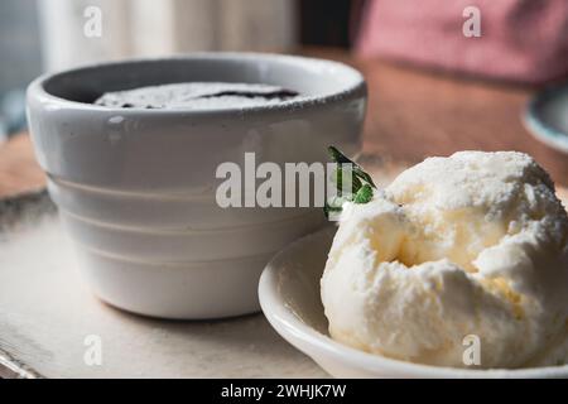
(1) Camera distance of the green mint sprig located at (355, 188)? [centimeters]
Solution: Close to 32.2 centimeters.
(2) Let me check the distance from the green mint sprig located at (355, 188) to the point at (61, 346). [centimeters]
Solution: ~8.6 centimeters
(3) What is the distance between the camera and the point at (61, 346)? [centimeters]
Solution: About 33.6 centimeters from the camera.
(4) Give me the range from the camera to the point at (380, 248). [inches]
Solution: Roughly 12.2 inches from the viewpoint.
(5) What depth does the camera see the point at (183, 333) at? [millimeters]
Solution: That's 350 millimeters.
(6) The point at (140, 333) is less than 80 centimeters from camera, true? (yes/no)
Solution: yes
